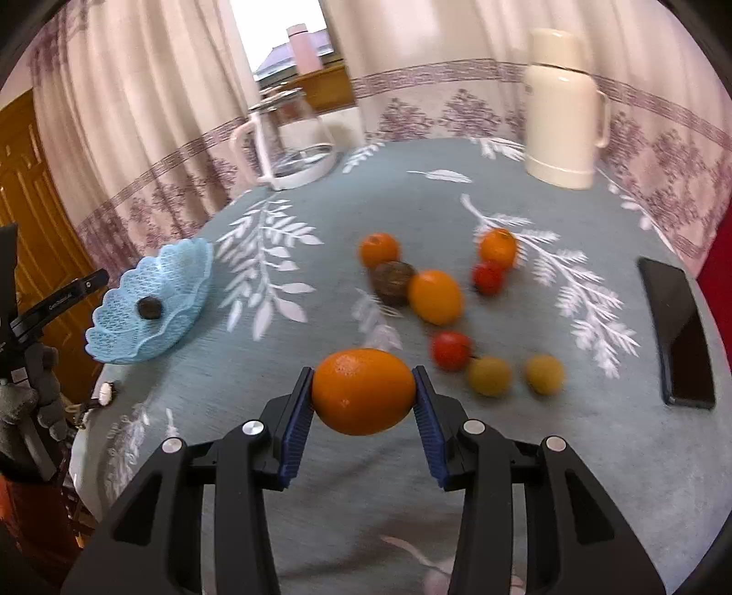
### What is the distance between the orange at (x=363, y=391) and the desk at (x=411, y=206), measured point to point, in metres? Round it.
It comes to 0.30m.

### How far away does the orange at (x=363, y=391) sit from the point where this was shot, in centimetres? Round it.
It's about 10cm away.

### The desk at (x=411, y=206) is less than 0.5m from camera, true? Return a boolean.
True

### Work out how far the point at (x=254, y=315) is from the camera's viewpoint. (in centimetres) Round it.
It's roughly 28cm from the lens.

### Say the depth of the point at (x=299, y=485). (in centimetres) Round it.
It's 15cm away.

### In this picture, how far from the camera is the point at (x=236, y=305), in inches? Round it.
Maybe 12in.

